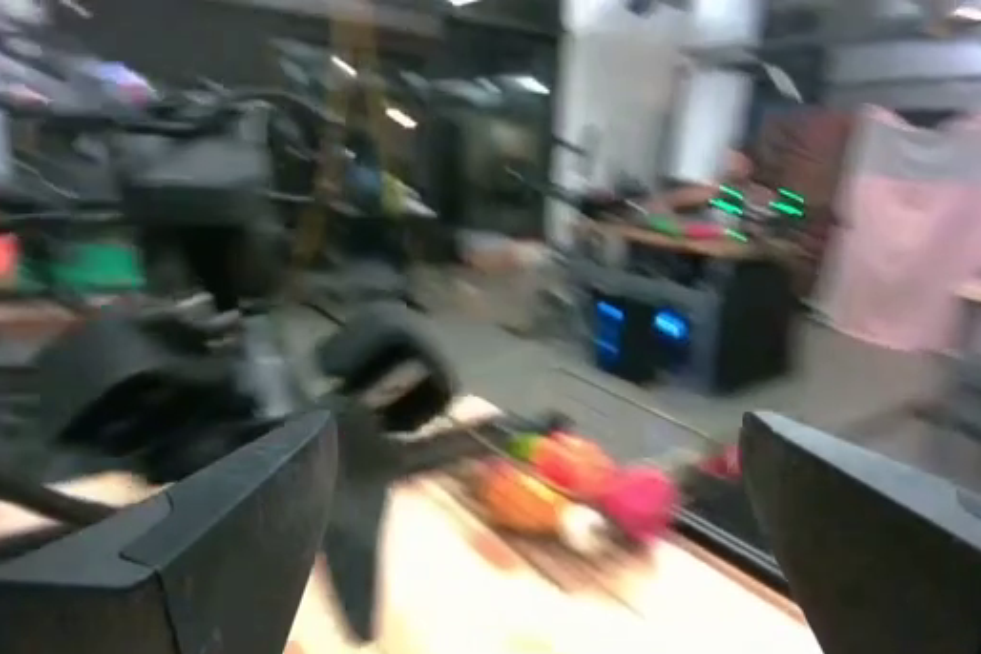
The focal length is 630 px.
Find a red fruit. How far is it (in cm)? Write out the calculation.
Position in the image: (636, 504)
Edges: (615, 475), (668, 525)
Size in the image = √((668 - 615)² + (525 - 475)²) = 73 px
Actual size ≈ 7.4 cm
Depth = focal length · actual size / size in the image = 630 · 7.4 / 73 = 63.9 cm
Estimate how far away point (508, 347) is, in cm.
401.4
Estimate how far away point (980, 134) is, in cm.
358.1
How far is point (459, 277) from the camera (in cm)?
540.7
